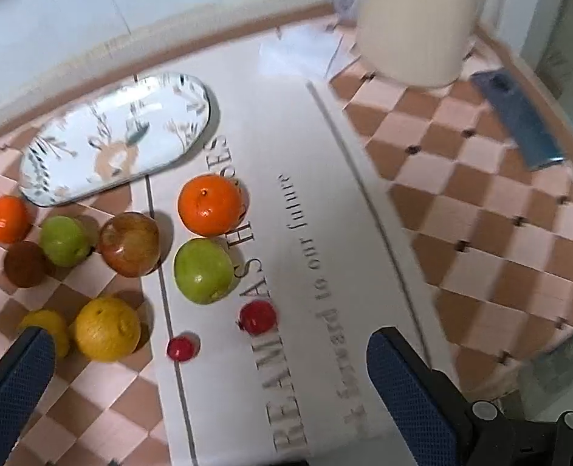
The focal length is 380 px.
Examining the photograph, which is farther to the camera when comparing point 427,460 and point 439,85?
point 439,85

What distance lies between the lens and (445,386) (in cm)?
8.4

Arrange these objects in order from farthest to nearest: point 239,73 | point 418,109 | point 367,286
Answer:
point 239,73, point 418,109, point 367,286

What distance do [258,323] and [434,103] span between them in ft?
1.108

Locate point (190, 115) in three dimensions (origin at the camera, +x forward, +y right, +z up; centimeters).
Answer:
(43.9, -11.6, 14.6)

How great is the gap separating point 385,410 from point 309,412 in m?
0.068

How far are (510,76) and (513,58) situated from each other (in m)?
0.056

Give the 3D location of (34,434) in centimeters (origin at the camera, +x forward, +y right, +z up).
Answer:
(29.9, -26.2, -22.9)

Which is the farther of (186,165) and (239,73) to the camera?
(239,73)

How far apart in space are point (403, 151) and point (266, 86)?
19.4 centimetres

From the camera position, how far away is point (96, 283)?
37.1 cm

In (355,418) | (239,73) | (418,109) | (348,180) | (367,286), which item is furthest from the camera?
(239,73)

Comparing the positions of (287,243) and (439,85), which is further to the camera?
(439,85)

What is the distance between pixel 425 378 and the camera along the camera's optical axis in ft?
0.288

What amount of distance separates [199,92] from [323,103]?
155 millimetres

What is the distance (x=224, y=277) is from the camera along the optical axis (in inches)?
12.99

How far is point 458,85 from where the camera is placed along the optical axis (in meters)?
0.440

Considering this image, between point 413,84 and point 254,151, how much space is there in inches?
8.68

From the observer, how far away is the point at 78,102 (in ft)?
1.623

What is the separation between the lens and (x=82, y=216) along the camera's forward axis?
407 millimetres

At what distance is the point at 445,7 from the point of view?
32.6 cm

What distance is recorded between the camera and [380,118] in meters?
0.427

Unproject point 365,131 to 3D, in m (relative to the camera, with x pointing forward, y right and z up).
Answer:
(0.420, 0.095, 0.115)
